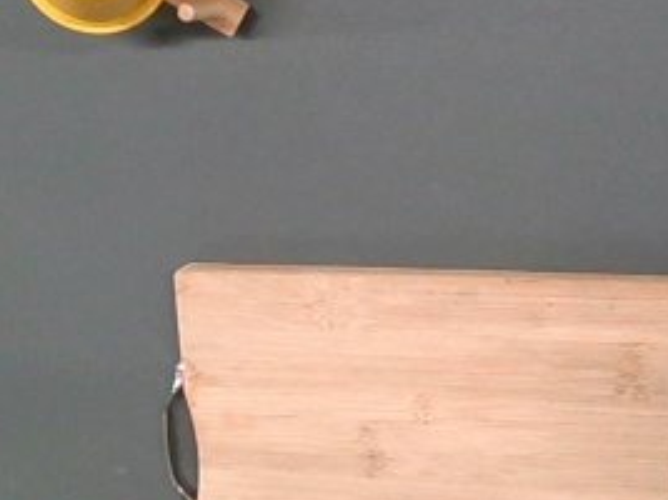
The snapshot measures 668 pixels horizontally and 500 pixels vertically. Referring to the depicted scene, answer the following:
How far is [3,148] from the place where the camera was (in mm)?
629

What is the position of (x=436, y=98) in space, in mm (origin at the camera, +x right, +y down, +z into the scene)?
(59, -85, 543)

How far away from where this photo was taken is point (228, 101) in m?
0.580

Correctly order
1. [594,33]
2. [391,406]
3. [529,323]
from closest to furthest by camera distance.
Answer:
[594,33]
[529,323]
[391,406]

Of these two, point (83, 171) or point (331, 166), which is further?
point (83, 171)

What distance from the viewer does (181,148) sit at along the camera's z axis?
596 millimetres

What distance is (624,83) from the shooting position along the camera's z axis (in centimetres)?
51.1

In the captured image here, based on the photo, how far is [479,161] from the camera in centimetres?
54.5

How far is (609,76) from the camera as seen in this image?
0.512 metres

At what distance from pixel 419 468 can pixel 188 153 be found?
23.4cm

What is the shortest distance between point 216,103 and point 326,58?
7.3 centimetres

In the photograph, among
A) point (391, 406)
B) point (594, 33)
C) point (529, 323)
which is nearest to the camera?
point (594, 33)

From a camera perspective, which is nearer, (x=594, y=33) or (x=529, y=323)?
(x=594, y=33)

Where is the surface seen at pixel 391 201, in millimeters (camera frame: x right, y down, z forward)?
(35, -29, 566)

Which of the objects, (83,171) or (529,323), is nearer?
(529,323)

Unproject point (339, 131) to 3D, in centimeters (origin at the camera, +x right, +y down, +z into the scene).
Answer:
(0.4, -6.9, 56.5)

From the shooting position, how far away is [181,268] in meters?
0.614

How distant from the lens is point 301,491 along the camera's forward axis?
2.027ft

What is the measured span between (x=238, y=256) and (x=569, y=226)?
0.656 ft

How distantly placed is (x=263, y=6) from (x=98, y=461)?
317 mm

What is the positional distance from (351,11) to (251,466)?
0.940 ft

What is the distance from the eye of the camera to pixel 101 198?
2.030ft

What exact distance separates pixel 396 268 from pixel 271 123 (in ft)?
0.366
